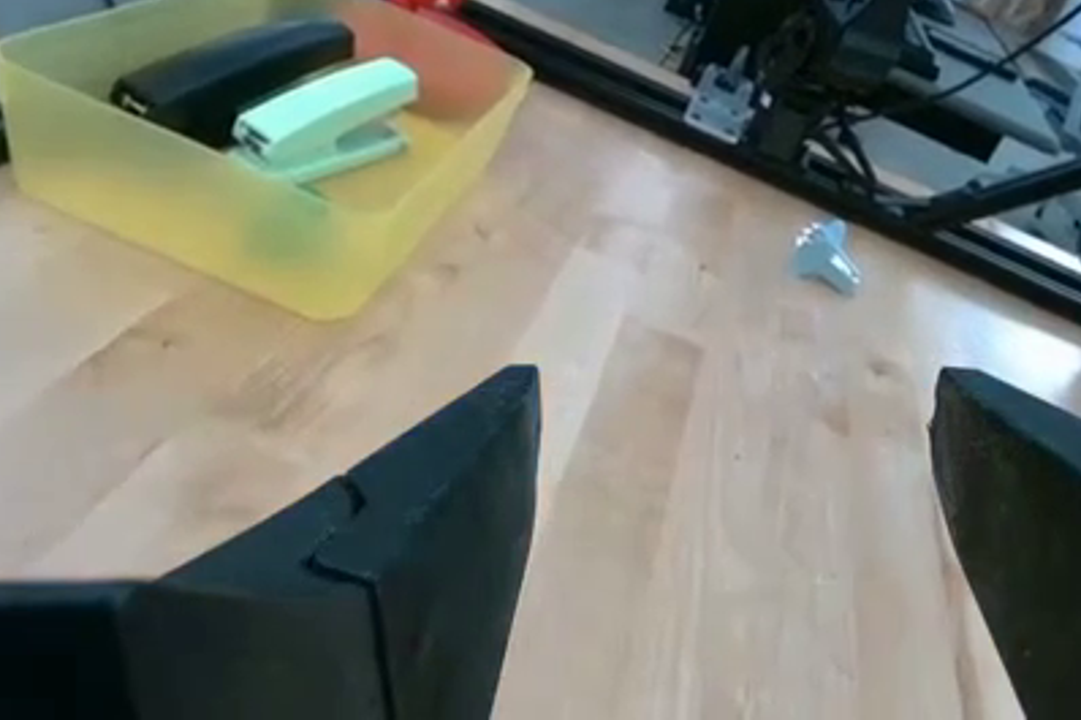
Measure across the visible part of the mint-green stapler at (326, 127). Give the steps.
True size ≈ 5.2 cm
Edge pixels: (312, 80), (340, 169)
Size in the image = √((340 − 312)² + (169 − 80)²) = 93 px
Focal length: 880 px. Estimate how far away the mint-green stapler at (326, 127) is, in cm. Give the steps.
Distance = focal length × true size ÷ size in the image = 880 × 5.2 ÷ 93 = 49.2 cm
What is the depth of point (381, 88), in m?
0.522
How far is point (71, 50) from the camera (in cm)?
41.6
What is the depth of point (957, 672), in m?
0.375
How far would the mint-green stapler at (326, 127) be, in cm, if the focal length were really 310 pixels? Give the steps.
Distance = focal length × true size ÷ size in the image = 310 × 5.2 ÷ 93 = 17.3 cm
